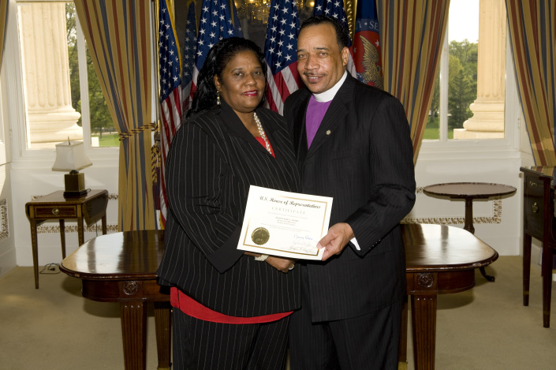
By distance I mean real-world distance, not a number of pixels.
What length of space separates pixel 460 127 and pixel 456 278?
11.6ft

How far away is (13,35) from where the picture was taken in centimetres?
555

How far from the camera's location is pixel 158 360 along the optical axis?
3.51 meters

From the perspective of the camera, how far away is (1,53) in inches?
198

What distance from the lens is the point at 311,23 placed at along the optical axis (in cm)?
208

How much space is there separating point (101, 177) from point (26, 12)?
1.79 metres

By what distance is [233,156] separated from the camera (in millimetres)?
1985

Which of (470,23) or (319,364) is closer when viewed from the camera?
(319,364)

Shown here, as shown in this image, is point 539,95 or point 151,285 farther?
point 539,95

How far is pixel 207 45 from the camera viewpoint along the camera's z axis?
4.81 m

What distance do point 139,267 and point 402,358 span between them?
1580mm

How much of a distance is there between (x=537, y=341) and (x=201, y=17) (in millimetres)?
3445

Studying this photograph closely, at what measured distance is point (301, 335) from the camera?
2176mm

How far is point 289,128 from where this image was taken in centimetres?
225

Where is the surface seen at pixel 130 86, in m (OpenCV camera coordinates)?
(-1.35, -0.90, 5.41)

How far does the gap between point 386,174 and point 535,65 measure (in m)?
3.84

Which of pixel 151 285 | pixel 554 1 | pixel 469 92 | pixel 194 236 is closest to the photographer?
pixel 194 236

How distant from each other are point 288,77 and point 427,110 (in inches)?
53.7

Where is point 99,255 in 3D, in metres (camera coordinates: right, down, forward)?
(-0.93, 0.36, 3.09)

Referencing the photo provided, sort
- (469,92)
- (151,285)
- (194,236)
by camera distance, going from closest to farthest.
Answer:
1. (194,236)
2. (151,285)
3. (469,92)

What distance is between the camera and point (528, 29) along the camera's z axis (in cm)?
516

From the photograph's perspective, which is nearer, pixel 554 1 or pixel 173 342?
pixel 173 342

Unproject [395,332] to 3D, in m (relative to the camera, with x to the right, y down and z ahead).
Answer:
(0.43, 0.53, 2.15)
